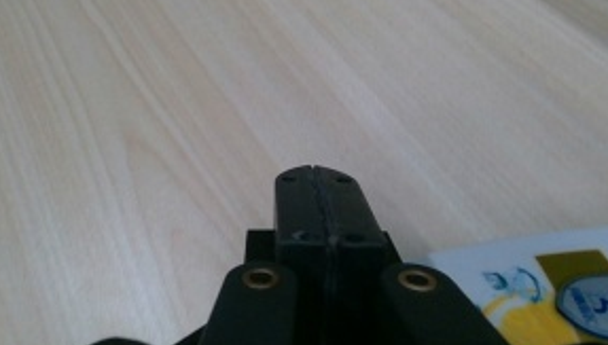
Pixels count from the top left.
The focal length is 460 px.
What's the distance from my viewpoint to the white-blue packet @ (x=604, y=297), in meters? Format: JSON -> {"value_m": 0.119}
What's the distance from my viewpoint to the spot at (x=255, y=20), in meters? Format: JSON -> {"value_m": 0.176}
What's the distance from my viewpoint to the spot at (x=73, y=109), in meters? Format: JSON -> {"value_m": 0.167}
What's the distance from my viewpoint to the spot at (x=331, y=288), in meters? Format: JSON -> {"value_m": 0.076}
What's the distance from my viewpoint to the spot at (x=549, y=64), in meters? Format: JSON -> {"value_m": 0.153}
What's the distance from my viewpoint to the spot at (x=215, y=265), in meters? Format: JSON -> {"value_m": 0.135}
